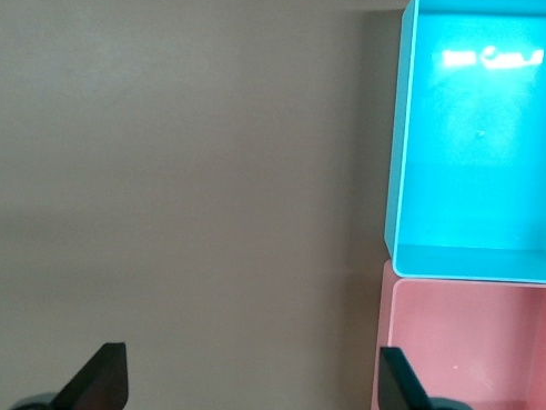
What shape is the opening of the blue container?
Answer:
rectangular
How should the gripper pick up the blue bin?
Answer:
pinch one side wall at the rim
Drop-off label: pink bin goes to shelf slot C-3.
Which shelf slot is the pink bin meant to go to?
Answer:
C-3
How far does the blue bin seen at x=403, y=130 lie from the point of view of this shot?
Answer:
Around 18.0 inches
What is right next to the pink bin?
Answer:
the blue bin
